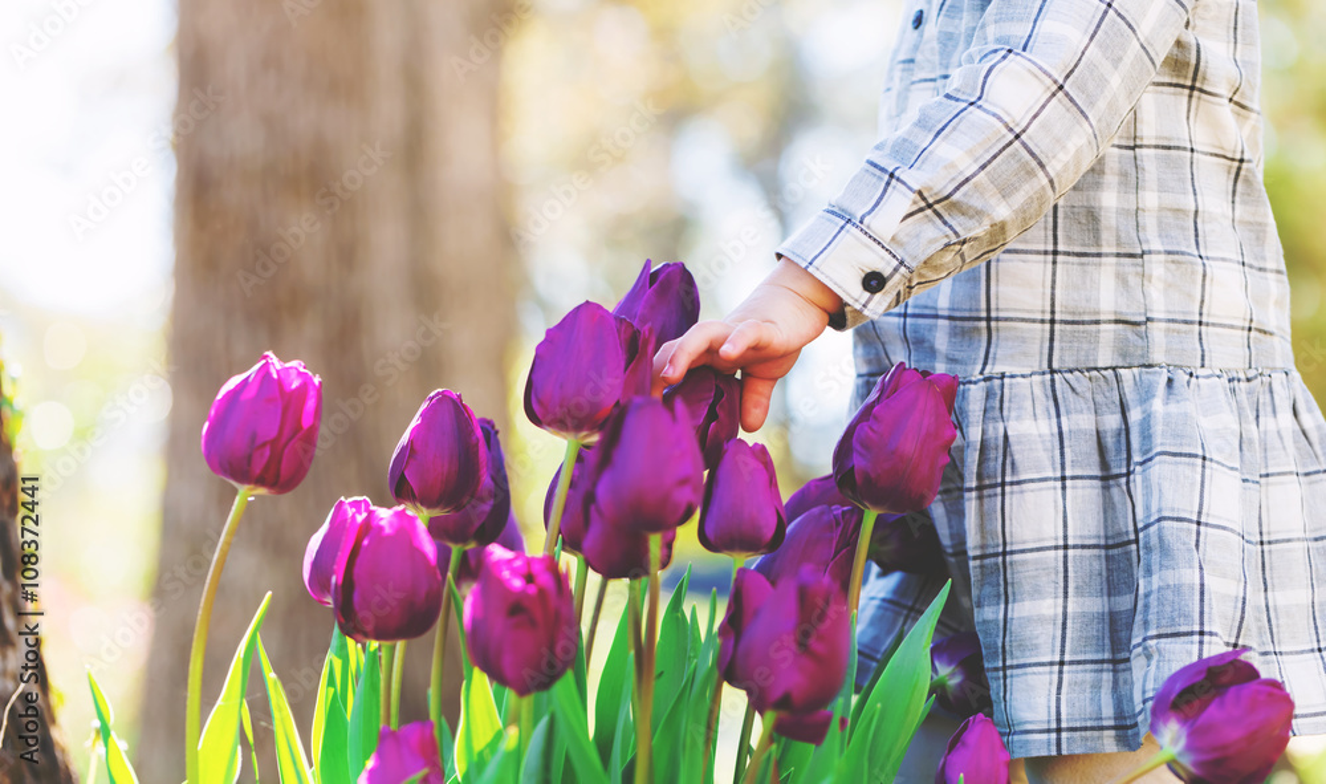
- At what distance from the camera does the green stem at (442, 640) appear?
- about 0.614 m
- Estimate the distance from the camera to the green leaf at (613, 690).
- about 0.644 m
- does the purple tulip at (898, 442) sit further than 0.3 m away from the lens
- yep
- In this picture, how far from the camera is the dress cuff?
- about 0.657 m
